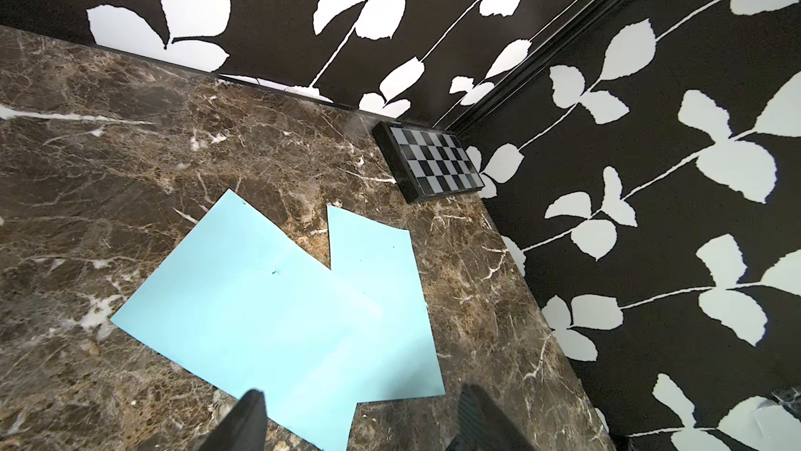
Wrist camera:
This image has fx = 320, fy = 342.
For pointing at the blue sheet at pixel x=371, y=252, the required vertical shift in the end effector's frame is down.
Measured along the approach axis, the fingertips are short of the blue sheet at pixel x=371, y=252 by 293 mm.
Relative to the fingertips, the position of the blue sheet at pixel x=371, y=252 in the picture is higher.
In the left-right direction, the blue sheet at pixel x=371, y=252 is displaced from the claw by 17 mm right.
